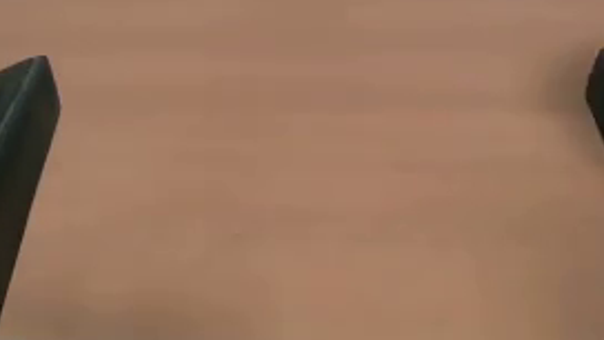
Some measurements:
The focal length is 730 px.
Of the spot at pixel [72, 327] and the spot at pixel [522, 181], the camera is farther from the spot at pixel [522, 181].
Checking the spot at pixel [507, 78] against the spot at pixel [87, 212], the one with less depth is the spot at pixel [87, 212].
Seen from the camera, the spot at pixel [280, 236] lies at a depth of 0.520 m.
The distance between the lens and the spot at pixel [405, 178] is 0.561 m.
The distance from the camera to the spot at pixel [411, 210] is 0.537 m.
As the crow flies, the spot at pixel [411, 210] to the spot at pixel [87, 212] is 0.241 m.
